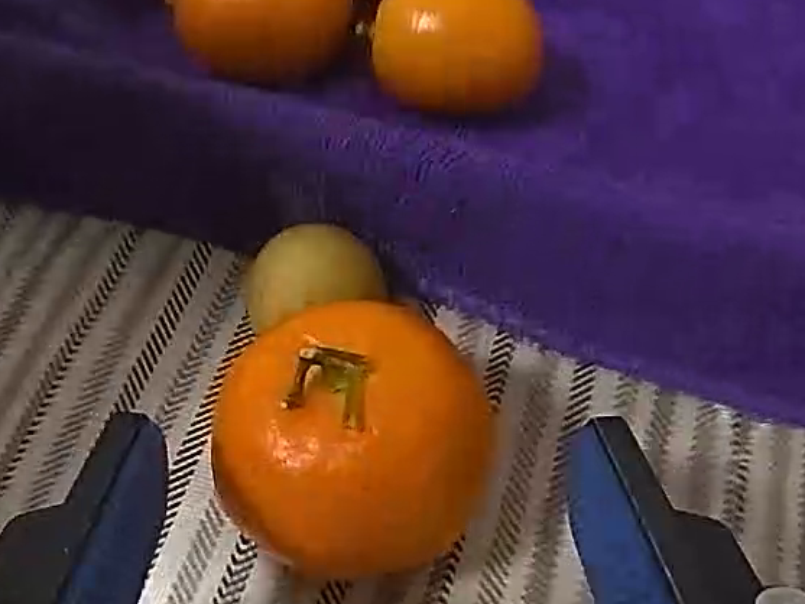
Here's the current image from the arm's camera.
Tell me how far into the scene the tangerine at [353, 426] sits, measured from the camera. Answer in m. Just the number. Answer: 0.115
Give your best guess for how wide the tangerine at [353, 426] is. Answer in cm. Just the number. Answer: 3.9
